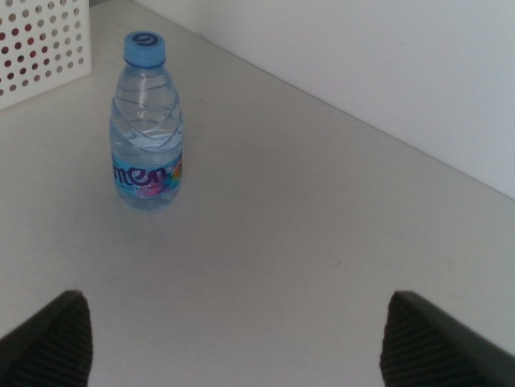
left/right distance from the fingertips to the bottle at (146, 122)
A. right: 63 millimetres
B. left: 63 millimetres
B
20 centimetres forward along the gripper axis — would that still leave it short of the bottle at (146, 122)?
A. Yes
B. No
A
